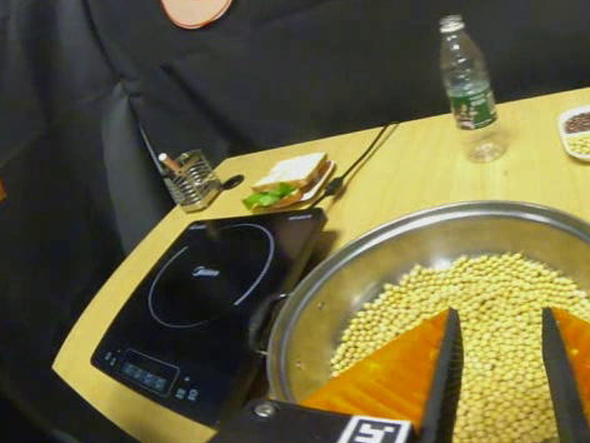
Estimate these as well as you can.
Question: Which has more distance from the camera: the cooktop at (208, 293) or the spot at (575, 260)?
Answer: The cooktop at (208, 293).

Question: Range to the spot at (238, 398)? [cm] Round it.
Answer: 32 centimeters.

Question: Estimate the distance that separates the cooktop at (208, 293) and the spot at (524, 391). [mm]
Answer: 327 millimeters.

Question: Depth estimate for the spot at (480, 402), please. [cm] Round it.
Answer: 23 centimeters.

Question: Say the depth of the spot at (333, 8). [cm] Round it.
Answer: 69 centimeters.

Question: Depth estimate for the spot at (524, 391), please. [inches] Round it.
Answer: 9 inches.

